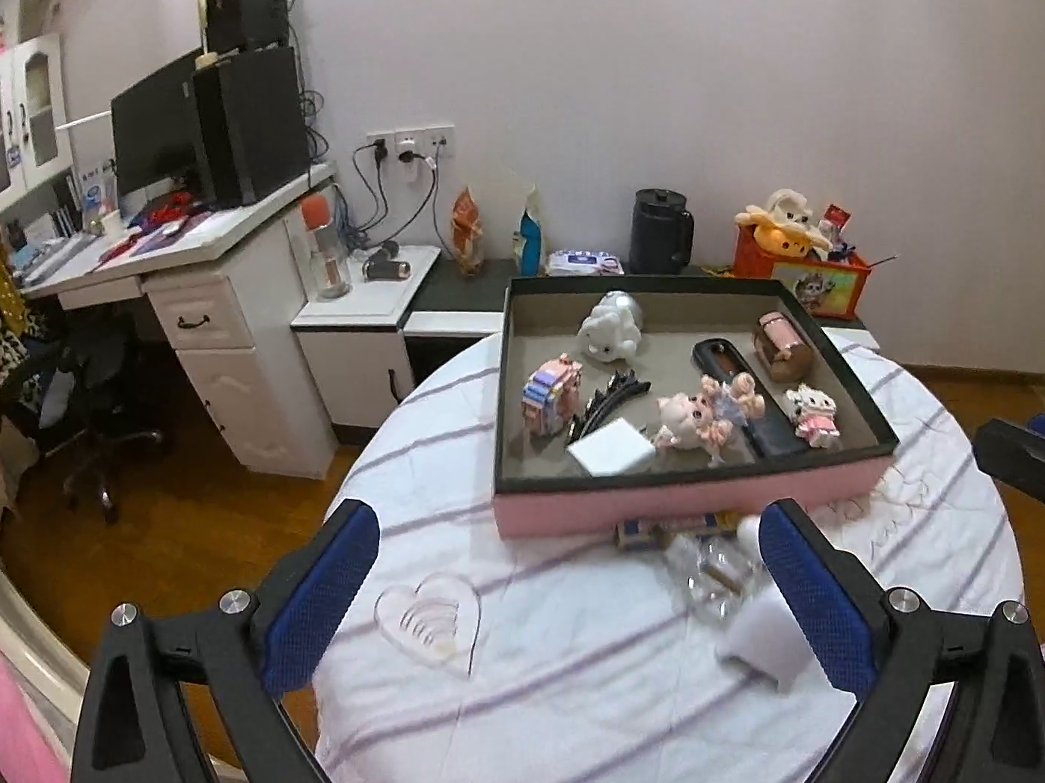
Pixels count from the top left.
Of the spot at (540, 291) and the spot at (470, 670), the spot at (540, 291) is higher.
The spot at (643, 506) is 2.8 centimetres above the tabletop.
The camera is 26.0 centimetres above the tabletop.
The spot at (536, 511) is 2.9 centimetres above the tabletop.
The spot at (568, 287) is 4.8 centimetres above the tabletop.
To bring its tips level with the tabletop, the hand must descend 15.1 centimetres.
